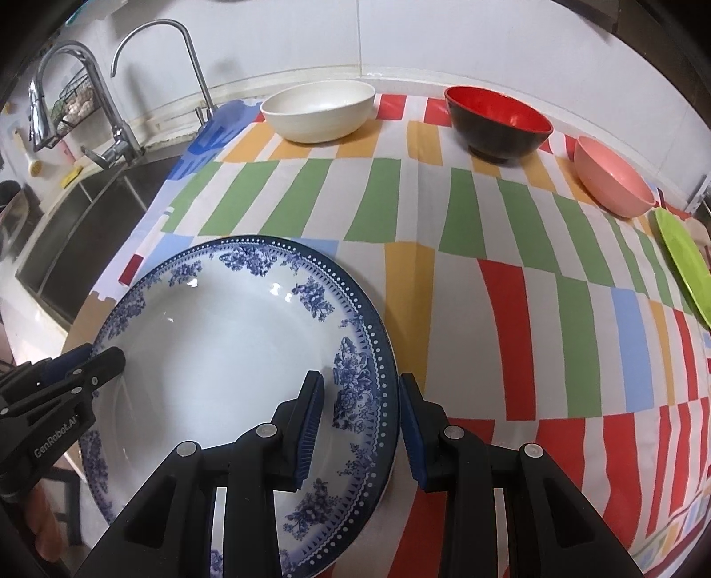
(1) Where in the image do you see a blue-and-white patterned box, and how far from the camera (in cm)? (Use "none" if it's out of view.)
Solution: none
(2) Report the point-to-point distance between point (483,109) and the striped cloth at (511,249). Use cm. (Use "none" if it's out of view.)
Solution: approximately 19.9 cm
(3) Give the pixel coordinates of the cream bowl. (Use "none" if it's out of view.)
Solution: (320,111)
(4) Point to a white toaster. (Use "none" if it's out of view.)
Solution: none
